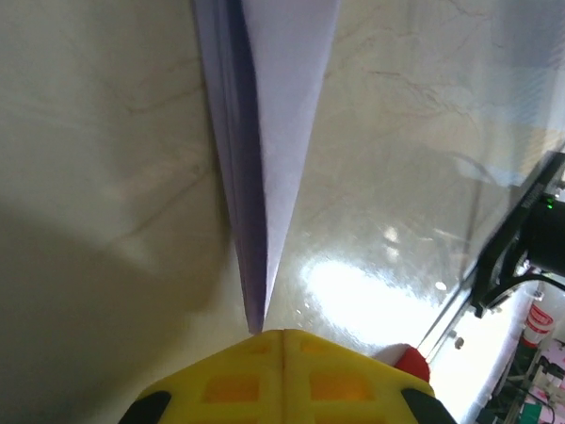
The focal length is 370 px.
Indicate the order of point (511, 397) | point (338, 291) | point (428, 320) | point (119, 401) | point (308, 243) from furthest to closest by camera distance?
point (511, 397), point (428, 320), point (338, 291), point (308, 243), point (119, 401)

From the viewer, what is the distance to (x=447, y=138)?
153 millimetres

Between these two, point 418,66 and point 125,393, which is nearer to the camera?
point 125,393

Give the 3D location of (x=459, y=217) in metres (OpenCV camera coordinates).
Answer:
(0.096, 0.003, 0.200)

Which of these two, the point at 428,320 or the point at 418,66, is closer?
the point at 418,66

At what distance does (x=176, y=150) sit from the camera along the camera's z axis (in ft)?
0.212

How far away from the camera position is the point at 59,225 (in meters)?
0.055

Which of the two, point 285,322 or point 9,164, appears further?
point 285,322

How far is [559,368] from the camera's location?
3173 mm

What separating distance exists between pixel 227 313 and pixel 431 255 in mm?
133

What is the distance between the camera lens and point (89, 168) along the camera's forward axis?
0.055 meters

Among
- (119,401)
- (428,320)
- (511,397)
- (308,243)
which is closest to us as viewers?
(119,401)

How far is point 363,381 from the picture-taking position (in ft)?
0.225

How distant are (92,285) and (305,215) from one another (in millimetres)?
54

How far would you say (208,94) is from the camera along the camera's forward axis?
6.5cm

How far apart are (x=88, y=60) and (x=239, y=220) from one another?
0.039 metres

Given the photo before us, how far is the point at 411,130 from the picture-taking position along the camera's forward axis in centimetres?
12.6

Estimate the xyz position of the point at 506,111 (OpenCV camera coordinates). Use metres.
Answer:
(0.122, -0.055, 0.200)

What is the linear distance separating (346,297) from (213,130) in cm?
8.5

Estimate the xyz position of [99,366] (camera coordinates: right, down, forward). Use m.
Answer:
(-0.034, 0.029, 0.068)

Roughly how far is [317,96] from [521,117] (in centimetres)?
20.3

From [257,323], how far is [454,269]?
0.181 meters

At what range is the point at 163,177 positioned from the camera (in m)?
0.065
